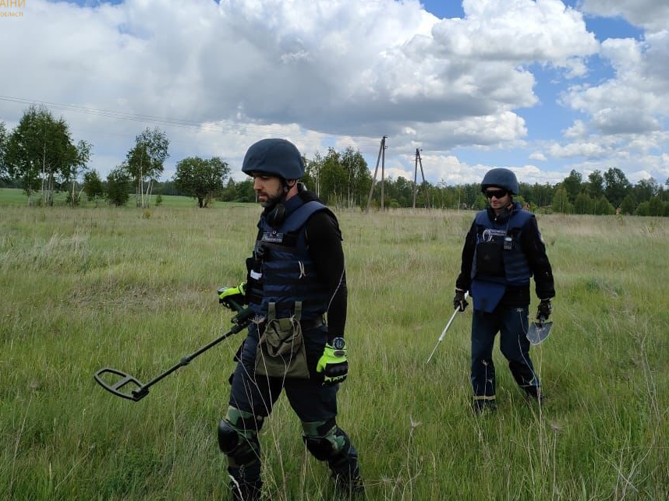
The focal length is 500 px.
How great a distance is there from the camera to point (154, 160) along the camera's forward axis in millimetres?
56475

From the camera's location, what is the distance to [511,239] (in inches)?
164

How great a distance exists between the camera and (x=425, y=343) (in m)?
5.70

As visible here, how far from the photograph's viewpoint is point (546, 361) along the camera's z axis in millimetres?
4989

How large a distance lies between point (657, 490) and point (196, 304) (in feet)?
20.9

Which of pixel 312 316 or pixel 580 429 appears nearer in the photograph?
pixel 312 316

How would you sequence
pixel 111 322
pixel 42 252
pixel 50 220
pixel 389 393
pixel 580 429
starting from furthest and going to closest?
1. pixel 50 220
2. pixel 42 252
3. pixel 111 322
4. pixel 389 393
5. pixel 580 429

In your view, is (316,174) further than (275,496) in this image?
Yes

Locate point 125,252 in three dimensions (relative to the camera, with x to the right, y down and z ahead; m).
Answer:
(-4.65, 0.05, 11.31)

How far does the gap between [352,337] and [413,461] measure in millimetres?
2893

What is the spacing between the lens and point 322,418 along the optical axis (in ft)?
8.74

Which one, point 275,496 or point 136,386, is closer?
point 275,496

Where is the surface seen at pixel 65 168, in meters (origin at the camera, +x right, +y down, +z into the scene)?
(-25.28, -7.73, 47.93)

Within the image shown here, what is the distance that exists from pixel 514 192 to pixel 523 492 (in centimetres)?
246

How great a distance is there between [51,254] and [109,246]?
7.07 ft

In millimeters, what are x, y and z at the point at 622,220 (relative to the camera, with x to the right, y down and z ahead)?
(16176, -1702, 27137)

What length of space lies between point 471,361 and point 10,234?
559 inches

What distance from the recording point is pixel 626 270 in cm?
1085

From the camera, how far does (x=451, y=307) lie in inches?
299

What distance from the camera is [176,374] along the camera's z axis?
4583 mm

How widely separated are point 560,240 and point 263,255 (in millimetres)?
16999

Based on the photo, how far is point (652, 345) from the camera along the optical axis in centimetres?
554

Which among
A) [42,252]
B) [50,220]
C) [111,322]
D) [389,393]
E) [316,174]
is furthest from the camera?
[316,174]
